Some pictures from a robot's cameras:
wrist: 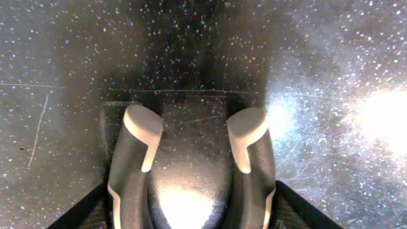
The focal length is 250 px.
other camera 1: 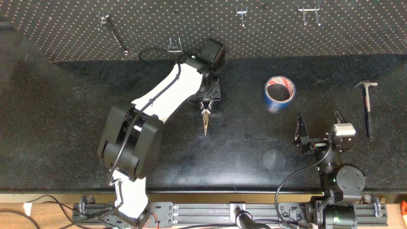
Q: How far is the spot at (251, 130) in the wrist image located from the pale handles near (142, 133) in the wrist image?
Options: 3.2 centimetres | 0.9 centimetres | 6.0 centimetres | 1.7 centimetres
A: 3.2 centimetres
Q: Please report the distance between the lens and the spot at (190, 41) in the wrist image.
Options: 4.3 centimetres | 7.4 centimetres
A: 7.4 centimetres
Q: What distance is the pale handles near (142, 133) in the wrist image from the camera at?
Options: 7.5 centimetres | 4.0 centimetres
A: 7.5 centimetres
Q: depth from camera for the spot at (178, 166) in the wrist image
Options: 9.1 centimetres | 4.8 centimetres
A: 9.1 centimetres
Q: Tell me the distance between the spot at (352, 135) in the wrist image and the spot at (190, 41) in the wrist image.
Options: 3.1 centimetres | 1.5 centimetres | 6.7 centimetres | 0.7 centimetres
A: 6.7 centimetres
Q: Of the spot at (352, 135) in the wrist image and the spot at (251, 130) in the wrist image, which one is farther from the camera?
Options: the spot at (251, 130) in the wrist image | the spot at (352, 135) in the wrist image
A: the spot at (352, 135) in the wrist image
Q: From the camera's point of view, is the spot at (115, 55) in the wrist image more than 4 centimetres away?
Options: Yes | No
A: Yes
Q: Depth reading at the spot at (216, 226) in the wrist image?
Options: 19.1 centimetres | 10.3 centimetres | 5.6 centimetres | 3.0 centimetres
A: 10.3 centimetres
